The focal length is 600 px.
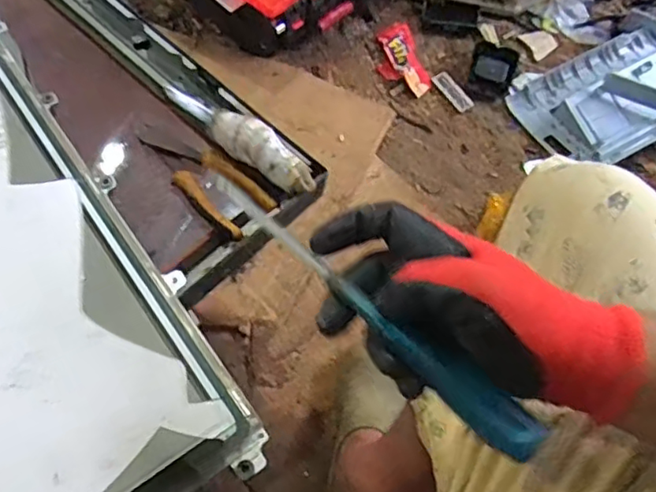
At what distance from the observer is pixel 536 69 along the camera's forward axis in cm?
110.3

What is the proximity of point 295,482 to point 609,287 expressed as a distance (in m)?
0.486

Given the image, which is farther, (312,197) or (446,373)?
(312,197)

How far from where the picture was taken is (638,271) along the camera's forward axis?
15.97 inches

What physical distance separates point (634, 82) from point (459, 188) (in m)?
0.335

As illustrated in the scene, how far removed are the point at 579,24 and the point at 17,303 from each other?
3.665 ft

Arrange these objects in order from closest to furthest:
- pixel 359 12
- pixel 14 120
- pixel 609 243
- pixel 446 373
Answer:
pixel 446 373 → pixel 609 243 → pixel 14 120 → pixel 359 12

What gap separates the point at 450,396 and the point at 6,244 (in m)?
0.358

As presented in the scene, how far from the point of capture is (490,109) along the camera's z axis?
106.8 cm

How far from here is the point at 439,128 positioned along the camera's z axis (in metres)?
1.041

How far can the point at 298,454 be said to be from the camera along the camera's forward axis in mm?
765

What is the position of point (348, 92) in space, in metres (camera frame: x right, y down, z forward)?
(0.034, -0.265, 1.030)

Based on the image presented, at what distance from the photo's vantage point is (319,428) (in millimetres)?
794

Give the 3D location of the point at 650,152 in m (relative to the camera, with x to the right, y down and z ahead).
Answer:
(0.551, -0.160, 1.042)

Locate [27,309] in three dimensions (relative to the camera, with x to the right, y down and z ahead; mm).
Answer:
(-224, 47, 434)

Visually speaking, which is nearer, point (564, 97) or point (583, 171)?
point (583, 171)

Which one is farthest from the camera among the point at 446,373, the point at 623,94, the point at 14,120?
the point at 623,94

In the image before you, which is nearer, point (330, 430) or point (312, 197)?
point (312, 197)

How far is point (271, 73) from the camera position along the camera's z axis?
1.031 m

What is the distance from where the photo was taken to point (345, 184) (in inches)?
36.61

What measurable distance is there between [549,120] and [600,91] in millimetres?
88

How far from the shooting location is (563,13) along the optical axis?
115.4cm

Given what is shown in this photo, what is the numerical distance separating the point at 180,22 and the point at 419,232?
3.178ft
